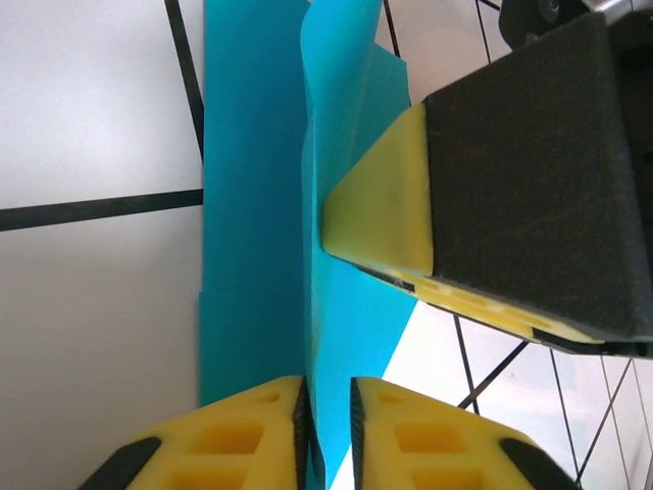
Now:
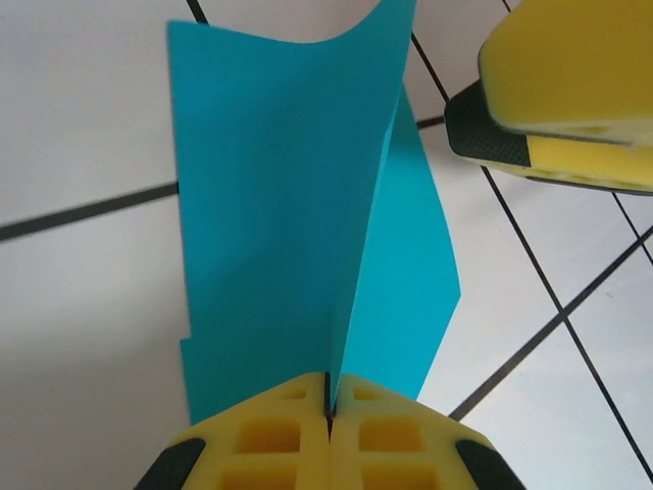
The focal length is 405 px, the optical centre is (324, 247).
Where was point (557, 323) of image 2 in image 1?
[466, 404]
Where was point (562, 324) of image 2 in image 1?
[470, 405]
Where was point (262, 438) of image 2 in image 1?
on the gripper
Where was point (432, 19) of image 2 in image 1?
[423, 56]
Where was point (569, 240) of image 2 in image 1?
hidden
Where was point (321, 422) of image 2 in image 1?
on the gripper
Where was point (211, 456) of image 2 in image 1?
on the gripper
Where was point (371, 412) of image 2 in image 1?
on the gripper
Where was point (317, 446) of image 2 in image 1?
on the gripper
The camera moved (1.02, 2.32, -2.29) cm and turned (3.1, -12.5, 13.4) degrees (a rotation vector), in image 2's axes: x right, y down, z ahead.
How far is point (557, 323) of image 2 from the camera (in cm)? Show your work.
Match in image 1: (466, 404)
Lens distortion: small
Without the rotation = (466, 404) rotated by (-3.1, 12.5, -13.4) degrees = (622, 397)
Disparity in y = 397 - 323 = 74 px
Pixels from centre = 397 - 247 = 150 px
Depth = (focal length · move down - pixels from centre · move ahead) / disparity = (405 · 2.32 - 150 · (-2.29)) / 74 = (939.6 - (-343.5)) / 74 = 1283.1 / 74 = 17.3 cm
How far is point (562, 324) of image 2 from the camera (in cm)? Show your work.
Match in image 1: (470, 405)
Lens distortion: small
Without the rotation = (470, 405) rotated by (-3.1, 12.5, -13.4) degrees = (627, 397)
Disparity in y = 397 - 324 = 73 px
Pixels from centre = 397 - 247 = 150 px
Depth = (focal length · move down - pixels from centre · move ahead) / disparity = (405 · 2.32 - 150 · (-2.29)) / 73 = (939.6 - (-343.5)) / 73 = 1283.1 / 73 = 17.6 cm
